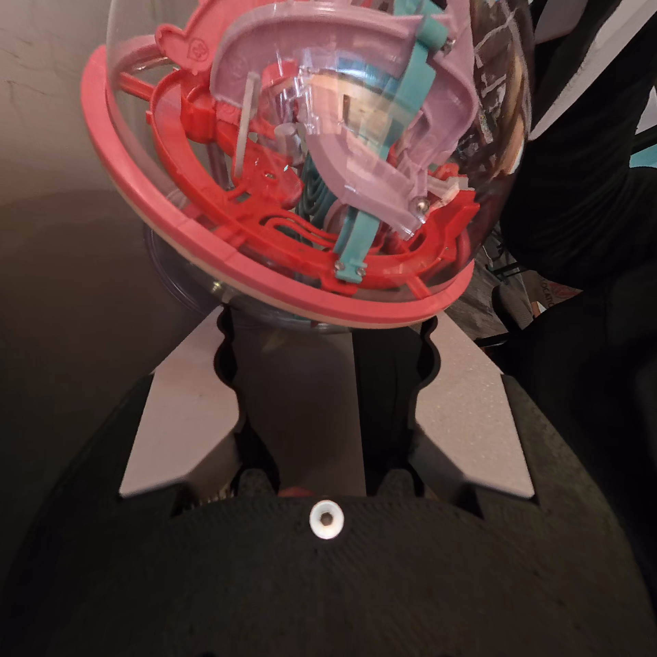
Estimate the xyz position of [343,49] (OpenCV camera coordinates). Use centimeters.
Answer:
(0.4, -6.9, 6.8)

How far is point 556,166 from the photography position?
0.818ft

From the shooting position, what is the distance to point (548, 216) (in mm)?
292

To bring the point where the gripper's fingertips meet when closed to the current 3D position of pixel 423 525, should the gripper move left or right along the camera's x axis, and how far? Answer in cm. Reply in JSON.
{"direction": "right", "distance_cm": 1.7}

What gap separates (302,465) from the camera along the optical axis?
0.590 feet

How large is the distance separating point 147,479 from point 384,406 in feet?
0.752

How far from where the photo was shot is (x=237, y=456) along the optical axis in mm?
71

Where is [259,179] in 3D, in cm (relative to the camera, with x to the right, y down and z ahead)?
(-1.9, -4.2, 7.7)

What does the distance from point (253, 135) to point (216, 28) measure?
0.024 m

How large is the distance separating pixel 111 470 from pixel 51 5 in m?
0.254

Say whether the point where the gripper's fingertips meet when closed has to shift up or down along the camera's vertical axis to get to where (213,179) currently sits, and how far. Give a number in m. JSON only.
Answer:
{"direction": "up", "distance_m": 0.024}

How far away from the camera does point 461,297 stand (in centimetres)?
261.8

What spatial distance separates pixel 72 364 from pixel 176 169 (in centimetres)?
10.2

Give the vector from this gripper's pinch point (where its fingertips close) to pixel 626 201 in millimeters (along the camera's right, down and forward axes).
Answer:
(296, -110, 122)

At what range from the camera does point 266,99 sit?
2.87 inches

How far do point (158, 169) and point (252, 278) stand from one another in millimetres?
38

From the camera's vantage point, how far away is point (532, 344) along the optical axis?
309 millimetres

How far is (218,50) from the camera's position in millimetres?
72

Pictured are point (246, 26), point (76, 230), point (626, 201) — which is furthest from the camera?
point (626, 201)

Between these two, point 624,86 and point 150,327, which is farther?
point 624,86

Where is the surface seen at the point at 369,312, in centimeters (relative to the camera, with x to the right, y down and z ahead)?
(1.2, -0.5, 8.5)

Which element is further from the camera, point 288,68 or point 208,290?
point 208,290

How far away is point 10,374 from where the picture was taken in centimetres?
10.6

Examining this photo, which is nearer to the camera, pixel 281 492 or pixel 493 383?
pixel 493 383

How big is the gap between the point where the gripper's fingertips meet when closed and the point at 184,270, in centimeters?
8.8

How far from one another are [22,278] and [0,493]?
0.082 meters

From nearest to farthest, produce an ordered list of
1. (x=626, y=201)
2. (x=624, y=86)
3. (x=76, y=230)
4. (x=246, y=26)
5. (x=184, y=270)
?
(x=246, y=26) < (x=76, y=230) < (x=184, y=270) < (x=624, y=86) < (x=626, y=201)
